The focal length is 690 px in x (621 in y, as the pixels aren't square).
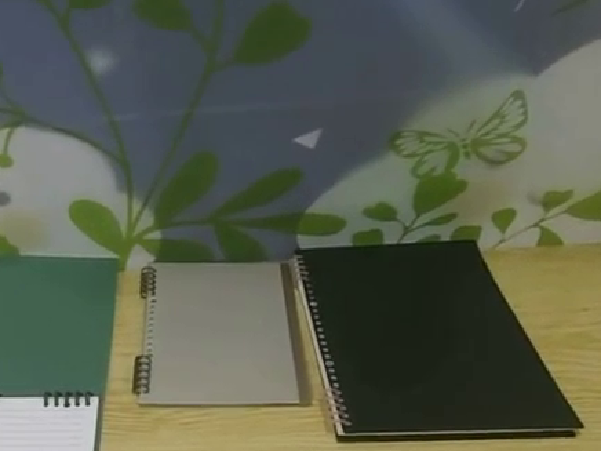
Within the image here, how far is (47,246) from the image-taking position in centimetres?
71.2

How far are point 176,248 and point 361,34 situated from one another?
11.26 inches

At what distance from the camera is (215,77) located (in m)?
0.615

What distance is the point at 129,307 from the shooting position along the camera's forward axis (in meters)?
0.683

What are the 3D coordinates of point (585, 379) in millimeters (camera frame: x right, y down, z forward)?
(232, 147, 647)

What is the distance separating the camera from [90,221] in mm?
697

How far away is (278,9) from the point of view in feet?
1.912

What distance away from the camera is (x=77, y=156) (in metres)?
0.645

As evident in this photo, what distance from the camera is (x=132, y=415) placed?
0.565 metres

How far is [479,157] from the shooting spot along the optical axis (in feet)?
2.324

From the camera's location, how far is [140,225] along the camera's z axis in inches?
27.84

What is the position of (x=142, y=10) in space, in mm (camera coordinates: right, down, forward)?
(-124, -186, 564)

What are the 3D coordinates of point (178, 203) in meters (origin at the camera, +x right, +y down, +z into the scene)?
(-0.120, -0.026, 0.700)
